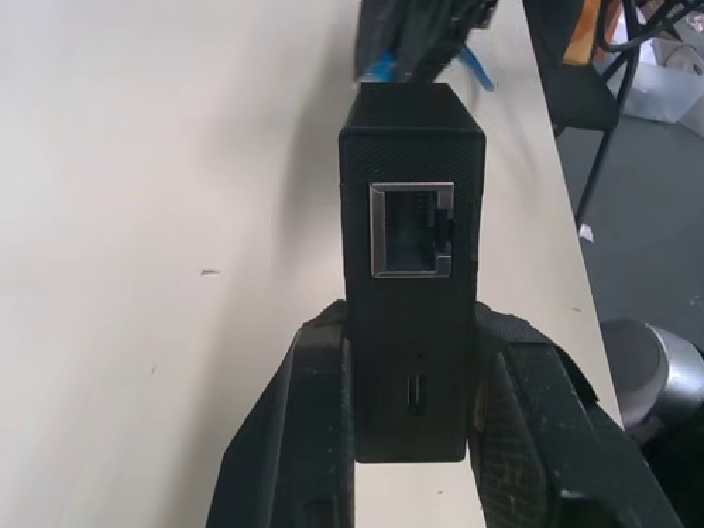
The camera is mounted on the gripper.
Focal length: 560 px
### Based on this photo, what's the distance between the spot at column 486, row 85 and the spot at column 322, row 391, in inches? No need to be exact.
I get 13 in.

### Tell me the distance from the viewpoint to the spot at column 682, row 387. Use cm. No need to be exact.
Depth: 37 cm.

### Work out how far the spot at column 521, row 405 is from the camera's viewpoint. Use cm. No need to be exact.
Its depth is about 7 cm.

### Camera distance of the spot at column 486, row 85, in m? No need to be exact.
Close to 0.35 m.

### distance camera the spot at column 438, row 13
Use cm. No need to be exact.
Around 18 cm.

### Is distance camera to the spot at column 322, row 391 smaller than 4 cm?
No.

